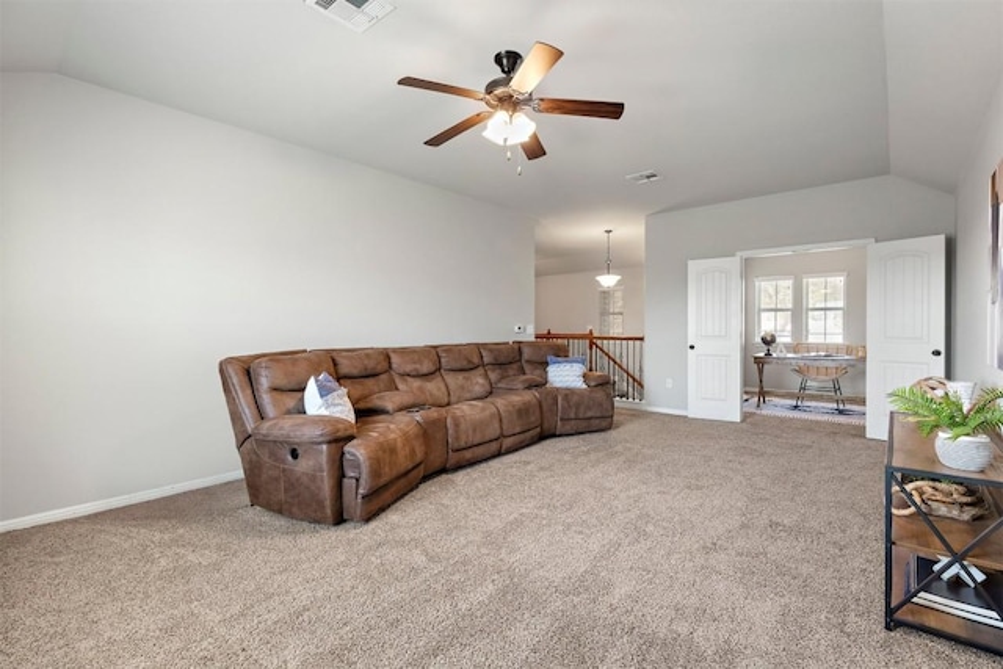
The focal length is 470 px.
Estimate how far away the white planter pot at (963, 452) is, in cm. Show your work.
Edges: (934, 450), (993, 454)
Real span ≈ 19.6 cm
Span in pixels = sqrt((993 - 934)^2 + (454 - 450)^2) = 59 px
Distance = focal length * real span / span in pixels = 470 * 19.6 / 59 = 156.1 cm
